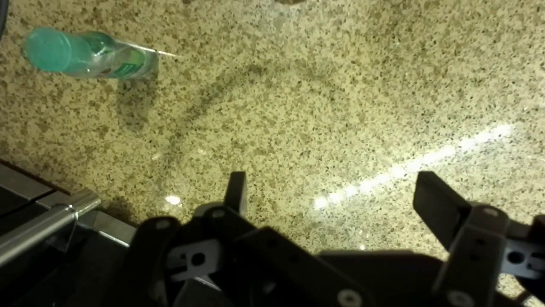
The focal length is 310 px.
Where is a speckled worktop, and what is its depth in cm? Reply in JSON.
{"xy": [298, 119], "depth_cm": 28.7}
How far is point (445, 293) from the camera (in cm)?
7.2
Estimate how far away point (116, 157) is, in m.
0.301
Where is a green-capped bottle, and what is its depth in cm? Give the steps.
Position in the image: (94, 53)
Edges: (89, 77), (92, 31)
Size in pixels = √((92 − 89)² + (77 − 31)²) = 46 px
True size ≈ 2.8 cm
Distance from the camera = focal length × true size ÷ size in pixels = 310 × 2.8 ÷ 46 = 18.9 cm
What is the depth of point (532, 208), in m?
0.298
